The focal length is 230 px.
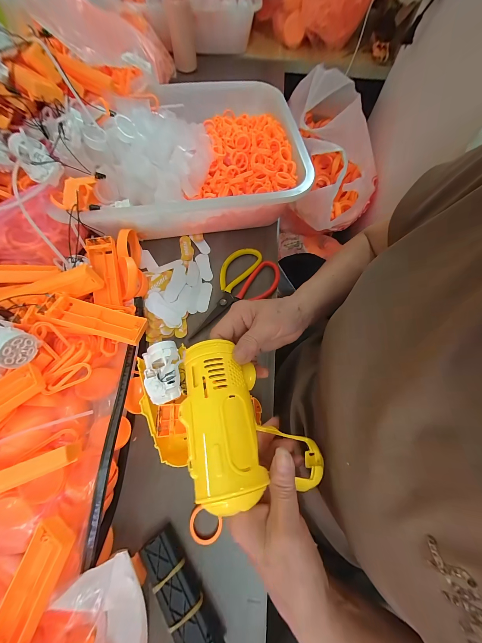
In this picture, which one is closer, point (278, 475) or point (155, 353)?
point (278, 475)

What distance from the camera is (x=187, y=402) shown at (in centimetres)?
19.1

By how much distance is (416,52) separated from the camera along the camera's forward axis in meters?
0.502

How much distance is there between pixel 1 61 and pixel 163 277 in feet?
1.060

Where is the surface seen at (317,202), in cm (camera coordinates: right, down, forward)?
(18.1, -28.0, 53.1)

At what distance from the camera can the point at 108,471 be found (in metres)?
0.242

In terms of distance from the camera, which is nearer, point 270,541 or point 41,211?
point 270,541

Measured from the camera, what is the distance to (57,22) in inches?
12.30

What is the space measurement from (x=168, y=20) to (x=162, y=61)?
0.367 ft

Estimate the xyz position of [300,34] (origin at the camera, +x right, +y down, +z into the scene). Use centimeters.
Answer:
(16.9, -81.0, 63.9)

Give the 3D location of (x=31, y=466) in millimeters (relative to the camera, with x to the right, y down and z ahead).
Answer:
(-177, 123, 191)

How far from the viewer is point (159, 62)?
496mm

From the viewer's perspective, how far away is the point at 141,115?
0.328 meters

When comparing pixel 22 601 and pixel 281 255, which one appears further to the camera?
pixel 281 255

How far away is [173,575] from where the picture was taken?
8.41 inches

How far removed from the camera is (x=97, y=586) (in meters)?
0.196

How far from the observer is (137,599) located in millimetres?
214

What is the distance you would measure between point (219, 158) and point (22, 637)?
0.550 metres

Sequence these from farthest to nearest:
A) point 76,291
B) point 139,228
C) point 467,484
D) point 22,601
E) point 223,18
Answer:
point 223,18
point 139,228
point 76,291
point 22,601
point 467,484

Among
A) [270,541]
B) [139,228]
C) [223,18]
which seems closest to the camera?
[270,541]

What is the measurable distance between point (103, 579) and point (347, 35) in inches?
45.28

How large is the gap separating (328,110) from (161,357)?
2.554 ft

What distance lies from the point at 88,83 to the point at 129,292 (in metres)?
0.357
